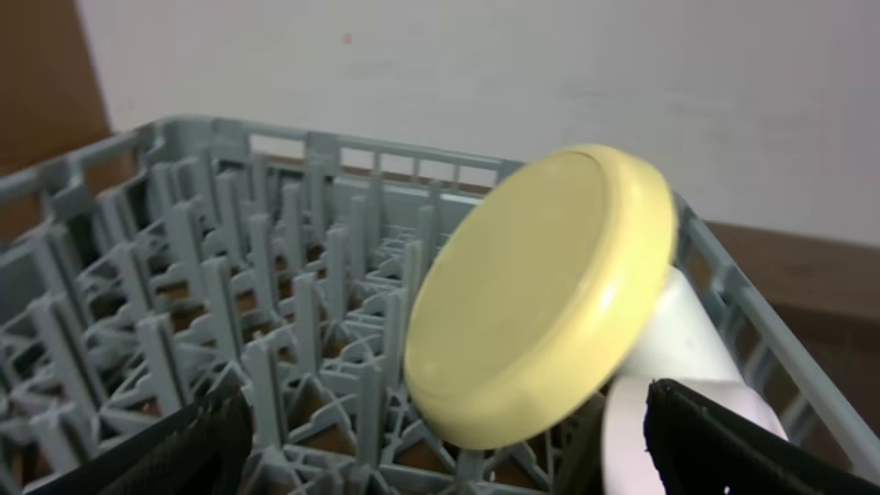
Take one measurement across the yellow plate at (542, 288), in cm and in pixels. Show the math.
Real size ≈ 16.2 cm
Opposite edges: (441, 436), (634, 157)
Size in pixels = sqrt((634 - 441)^2 + (436 - 157)^2) = 339 px
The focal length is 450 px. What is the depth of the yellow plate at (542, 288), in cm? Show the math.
Depth = focal length * real size / size in pixels = 450 * 16.2 / 339 = 21.5 cm
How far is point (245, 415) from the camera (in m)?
0.09
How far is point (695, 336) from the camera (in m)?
0.23
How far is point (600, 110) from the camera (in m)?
0.55
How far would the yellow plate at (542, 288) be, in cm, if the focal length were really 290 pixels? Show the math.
Depth = focal length * real size / size in pixels = 290 * 16.2 / 339 = 13.9 cm
